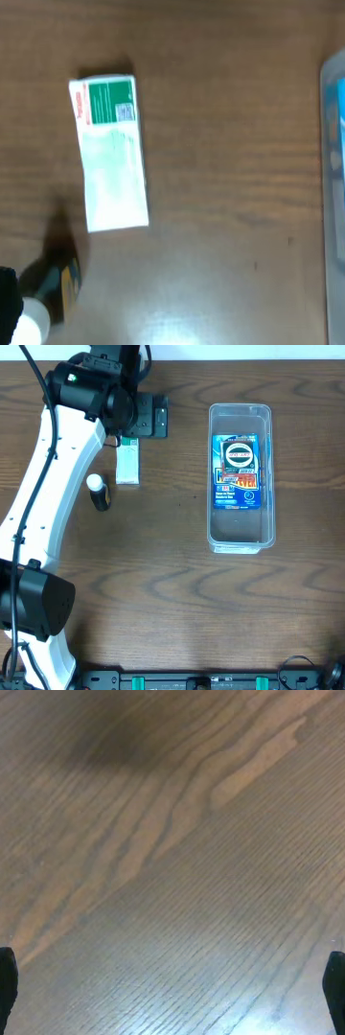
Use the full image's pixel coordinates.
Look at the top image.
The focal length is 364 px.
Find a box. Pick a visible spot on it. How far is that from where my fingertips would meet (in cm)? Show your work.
Where the fingertips would meet: at (180, 284), depth ≈ 9.5 cm
Box: at (112, 154), depth ≈ 28.8 cm
Forward = object depth − fingertip depth = 28.8 − 9.5 = 19.3 cm
Right of the fingertips ≈ -5.6 cm
Down from the fingertips ≈ -3.5 cm
Straight-line distance = √(forward² + right² + down²) = √(19.3² + (-5.6)² + (-3.5)²) = 20.4 cm
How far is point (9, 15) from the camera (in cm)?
31.1
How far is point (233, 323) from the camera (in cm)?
32.6
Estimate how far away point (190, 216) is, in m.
0.324
